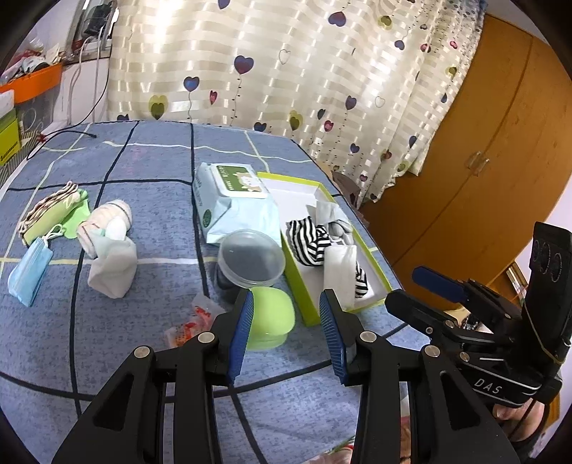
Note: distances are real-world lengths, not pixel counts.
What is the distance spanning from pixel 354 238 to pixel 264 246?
0.676 feet

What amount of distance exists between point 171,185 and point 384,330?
40.7 cm

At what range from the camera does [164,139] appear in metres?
0.421

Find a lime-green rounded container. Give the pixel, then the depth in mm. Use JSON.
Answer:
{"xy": [272, 318], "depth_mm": 181}

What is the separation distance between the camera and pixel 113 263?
0.528ft

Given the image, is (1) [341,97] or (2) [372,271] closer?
(2) [372,271]

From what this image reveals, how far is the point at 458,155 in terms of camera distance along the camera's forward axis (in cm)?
70.4

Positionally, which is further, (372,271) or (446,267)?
(446,267)

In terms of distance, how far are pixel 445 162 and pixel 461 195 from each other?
0.174 meters

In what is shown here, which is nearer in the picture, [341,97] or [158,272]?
[158,272]

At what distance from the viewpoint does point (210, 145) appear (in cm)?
47.0

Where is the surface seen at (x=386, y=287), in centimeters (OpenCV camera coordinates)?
(16.1, 7.5, 31.4)

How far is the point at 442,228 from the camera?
2.712 ft

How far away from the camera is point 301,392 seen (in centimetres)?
19.0

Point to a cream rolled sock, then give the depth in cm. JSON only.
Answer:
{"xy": [104, 220], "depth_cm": 18.9}

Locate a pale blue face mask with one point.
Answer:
[29, 275]

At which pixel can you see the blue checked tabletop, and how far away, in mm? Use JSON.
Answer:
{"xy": [161, 178], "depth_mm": 324}

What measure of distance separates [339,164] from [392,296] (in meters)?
0.970

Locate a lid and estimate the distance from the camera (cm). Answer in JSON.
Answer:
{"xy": [250, 261], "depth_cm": 21.7}

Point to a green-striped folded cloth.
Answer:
(54, 211)

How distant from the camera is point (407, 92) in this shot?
2.145ft

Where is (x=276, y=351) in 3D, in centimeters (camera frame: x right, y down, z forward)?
(-0.8, 12.1, 21.6)

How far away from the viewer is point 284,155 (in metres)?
0.573
